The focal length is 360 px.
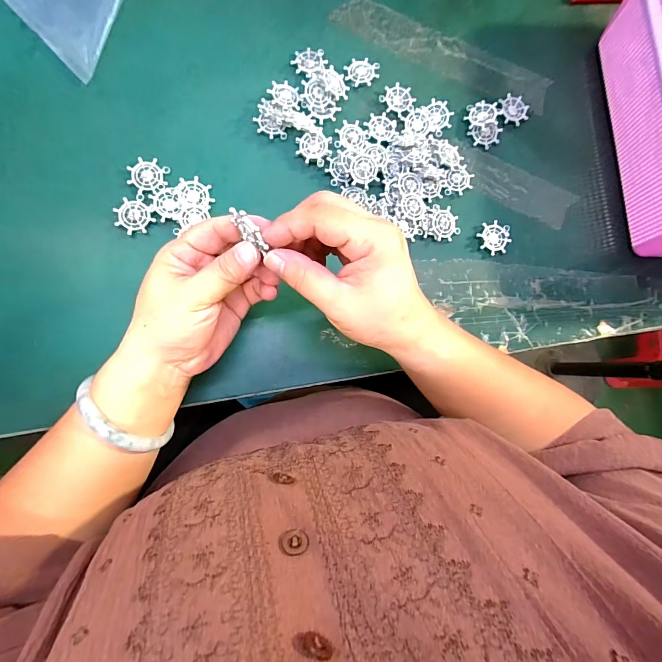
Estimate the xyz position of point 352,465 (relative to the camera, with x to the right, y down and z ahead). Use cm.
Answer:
(1.3, 8.1, 21.8)

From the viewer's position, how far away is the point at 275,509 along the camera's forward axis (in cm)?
19.4

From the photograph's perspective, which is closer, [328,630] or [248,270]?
[328,630]

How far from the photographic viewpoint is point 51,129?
1.038ft

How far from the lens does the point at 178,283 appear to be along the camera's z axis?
223mm

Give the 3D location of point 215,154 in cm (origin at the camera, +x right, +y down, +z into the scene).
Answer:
(-10.5, -16.0, 33.0)

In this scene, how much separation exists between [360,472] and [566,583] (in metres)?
0.10

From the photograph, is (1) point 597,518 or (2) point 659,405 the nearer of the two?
(1) point 597,518

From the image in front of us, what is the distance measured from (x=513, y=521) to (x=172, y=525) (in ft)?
0.57

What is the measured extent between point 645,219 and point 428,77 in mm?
249

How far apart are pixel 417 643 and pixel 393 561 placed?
31 mm

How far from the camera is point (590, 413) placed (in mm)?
278

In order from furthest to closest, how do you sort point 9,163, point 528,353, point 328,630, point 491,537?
1. point 528,353
2. point 9,163
3. point 491,537
4. point 328,630

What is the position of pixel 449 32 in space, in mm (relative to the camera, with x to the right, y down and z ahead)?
(120, -305, 371)

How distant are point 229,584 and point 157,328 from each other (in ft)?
0.47

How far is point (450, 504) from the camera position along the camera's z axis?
188 millimetres

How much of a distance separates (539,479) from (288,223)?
0.684 ft

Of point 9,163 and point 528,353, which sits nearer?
point 9,163

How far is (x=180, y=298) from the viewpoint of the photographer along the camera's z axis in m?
0.22

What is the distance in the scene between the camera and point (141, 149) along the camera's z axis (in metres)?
0.32

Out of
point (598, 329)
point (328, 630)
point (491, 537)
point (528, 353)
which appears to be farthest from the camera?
point (528, 353)

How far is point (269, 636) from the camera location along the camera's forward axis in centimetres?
14.2

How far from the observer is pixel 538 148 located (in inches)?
14.70
